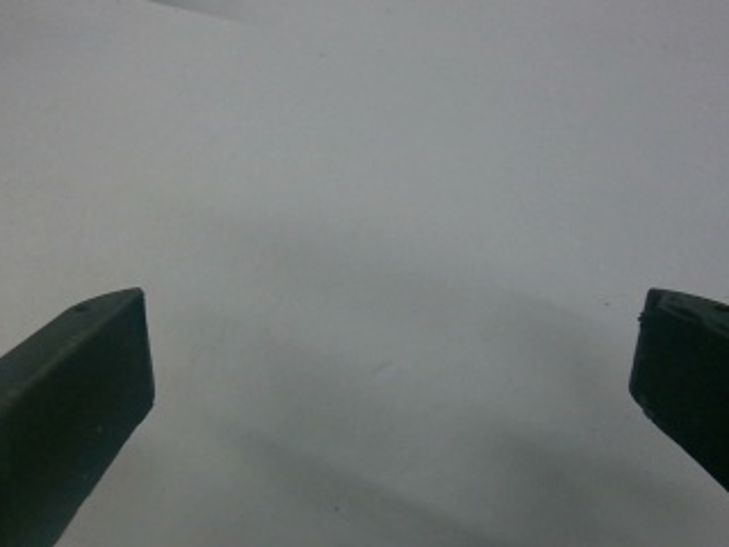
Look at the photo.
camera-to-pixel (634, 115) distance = 0.184 m
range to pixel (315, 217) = 0.156 m
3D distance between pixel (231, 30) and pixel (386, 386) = 0.163 m
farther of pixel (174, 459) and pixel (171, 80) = pixel (171, 80)
